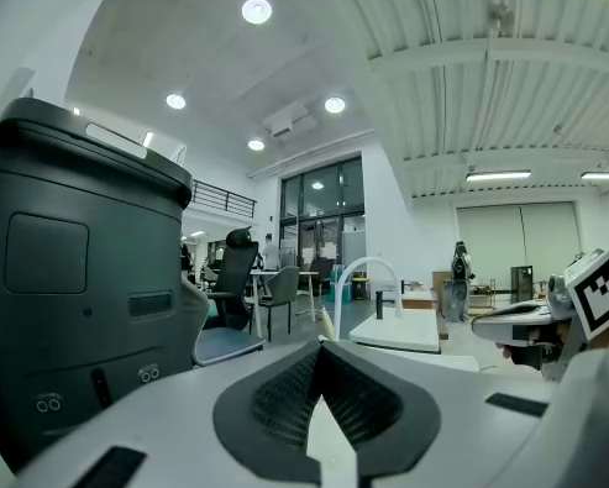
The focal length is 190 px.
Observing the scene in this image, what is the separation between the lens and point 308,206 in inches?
241.64

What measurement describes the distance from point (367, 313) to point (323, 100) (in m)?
5.13

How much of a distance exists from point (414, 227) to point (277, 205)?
4.54 m

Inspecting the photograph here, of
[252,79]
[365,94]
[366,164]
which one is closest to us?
[365,94]

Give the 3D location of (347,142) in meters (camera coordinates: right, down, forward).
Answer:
(1.288, -3.121, 5.235)

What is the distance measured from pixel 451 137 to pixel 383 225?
265.7 centimetres

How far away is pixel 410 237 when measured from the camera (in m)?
4.00

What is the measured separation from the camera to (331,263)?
318.5 cm

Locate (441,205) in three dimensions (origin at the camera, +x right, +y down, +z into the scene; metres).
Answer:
(3.192, -0.922, 3.696)

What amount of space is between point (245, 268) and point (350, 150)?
17.263ft

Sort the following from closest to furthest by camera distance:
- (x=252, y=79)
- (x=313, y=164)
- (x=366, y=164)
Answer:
(x=252, y=79)
(x=366, y=164)
(x=313, y=164)

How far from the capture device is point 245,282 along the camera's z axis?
1320 mm

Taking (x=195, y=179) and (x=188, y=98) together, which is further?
(x=195, y=179)

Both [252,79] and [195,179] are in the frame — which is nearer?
[252,79]

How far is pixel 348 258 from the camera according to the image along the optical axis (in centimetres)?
509.5

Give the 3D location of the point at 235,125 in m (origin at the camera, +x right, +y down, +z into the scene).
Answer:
(-2.139, -3.606, 5.029)

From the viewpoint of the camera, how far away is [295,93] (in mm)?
3974

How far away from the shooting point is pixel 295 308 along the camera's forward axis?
3367mm

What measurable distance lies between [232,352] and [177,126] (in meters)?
6.53

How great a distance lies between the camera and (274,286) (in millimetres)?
1799

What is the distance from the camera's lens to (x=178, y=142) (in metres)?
4.80

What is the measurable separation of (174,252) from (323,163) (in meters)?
6.14

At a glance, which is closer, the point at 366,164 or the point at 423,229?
the point at 423,229
